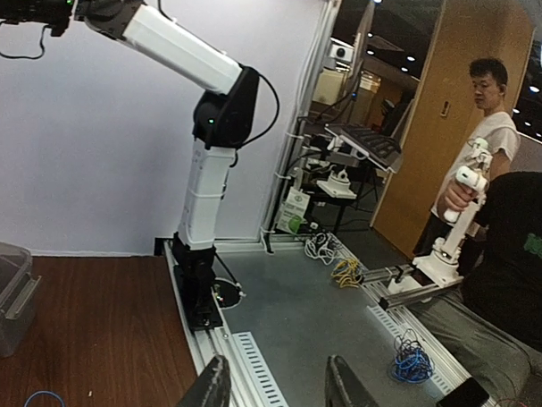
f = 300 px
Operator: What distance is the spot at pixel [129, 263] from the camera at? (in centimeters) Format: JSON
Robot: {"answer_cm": 65.2}
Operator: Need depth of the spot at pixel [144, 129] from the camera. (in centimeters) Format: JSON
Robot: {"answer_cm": 62.3}
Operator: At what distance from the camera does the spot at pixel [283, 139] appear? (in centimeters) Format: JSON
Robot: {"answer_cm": 78.8}
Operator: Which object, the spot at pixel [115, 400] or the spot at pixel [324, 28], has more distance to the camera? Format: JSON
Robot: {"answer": "spot at pixel [324, 28]"}
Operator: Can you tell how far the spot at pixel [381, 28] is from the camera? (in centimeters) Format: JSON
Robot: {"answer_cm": 351.6}
